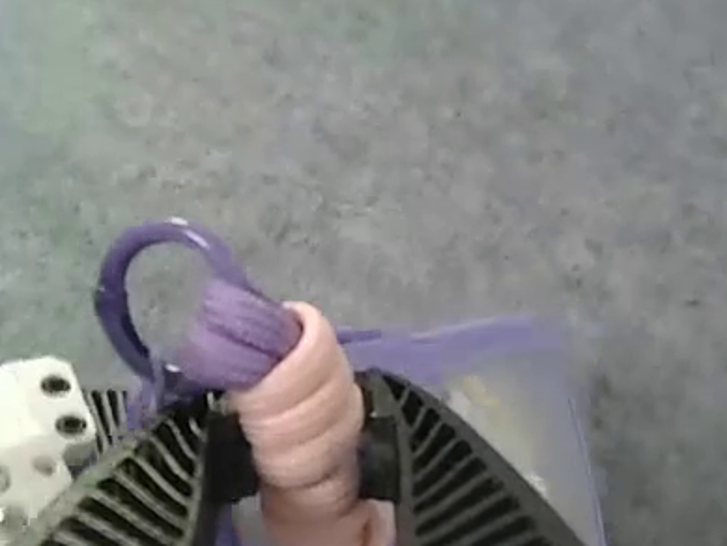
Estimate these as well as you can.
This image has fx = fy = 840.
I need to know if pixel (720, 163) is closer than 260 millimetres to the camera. no
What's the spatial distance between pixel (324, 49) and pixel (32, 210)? 172 millimetres
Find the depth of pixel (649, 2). 452 millimetres
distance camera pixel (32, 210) 417 millimetres
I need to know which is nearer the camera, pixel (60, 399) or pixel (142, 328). pixel (60, 399)
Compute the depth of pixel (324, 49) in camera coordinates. 455 millimetres
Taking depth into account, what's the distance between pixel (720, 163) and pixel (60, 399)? 332 millimetres
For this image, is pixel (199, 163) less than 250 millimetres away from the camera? no
